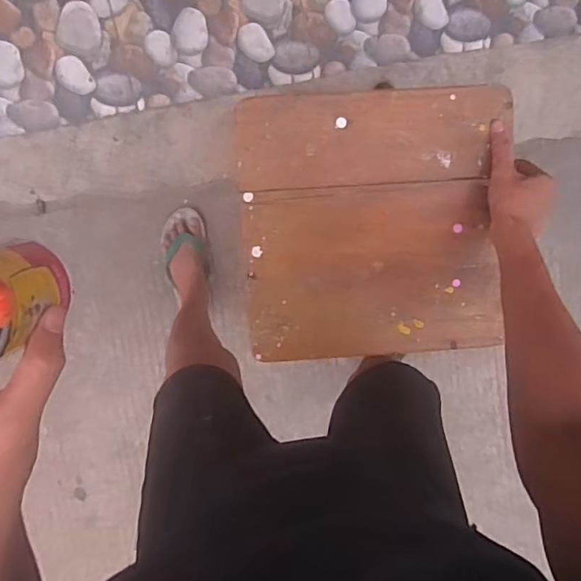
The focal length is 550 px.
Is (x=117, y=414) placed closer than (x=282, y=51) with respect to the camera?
No

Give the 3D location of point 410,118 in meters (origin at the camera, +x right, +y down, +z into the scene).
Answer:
(0.129, -0.185, 0.565)

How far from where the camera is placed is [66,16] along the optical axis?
45.24 inches

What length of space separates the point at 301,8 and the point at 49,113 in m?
0.605

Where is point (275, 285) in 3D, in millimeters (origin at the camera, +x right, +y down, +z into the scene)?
(-15, -9, 619)

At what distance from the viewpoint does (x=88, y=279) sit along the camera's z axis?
53.37 inches

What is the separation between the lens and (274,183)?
0.588m

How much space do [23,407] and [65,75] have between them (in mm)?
1124

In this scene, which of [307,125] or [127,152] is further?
[127,152]

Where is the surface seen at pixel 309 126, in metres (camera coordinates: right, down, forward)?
(0.021, -0.175, 0.567)

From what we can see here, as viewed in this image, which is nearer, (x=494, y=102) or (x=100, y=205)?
(x=494, y=102)

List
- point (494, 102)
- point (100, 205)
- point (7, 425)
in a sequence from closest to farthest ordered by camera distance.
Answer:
point (7, 425), point (494, 102), point (100, 205)

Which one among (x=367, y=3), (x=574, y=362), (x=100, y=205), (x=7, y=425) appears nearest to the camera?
(x=7, y=425)

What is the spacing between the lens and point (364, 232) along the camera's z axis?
59.6 centimetres

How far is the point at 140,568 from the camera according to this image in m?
0.301

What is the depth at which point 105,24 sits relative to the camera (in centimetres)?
115.6

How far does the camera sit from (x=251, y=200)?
1.930 ft

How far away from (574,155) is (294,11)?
0.768 m

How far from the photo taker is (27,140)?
4.108ft

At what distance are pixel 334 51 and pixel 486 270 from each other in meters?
0.788

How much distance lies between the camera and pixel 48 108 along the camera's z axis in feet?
4.016

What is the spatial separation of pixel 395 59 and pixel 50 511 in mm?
1366

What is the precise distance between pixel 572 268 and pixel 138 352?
3.605 feet
